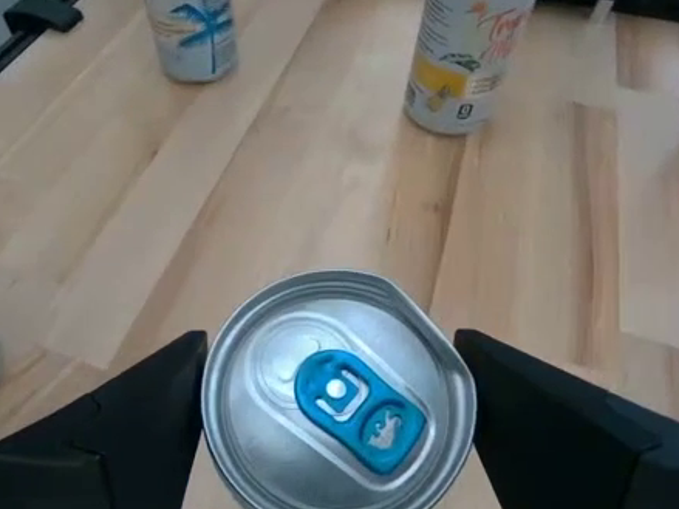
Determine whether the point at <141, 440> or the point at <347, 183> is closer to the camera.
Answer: the point at <141, 440>
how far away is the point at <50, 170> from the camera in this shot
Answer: 12 inches
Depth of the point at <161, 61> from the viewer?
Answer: 13 inches
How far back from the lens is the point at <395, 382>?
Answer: 4 inches
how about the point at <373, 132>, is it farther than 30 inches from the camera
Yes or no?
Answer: no
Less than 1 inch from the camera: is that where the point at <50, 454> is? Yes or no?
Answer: no
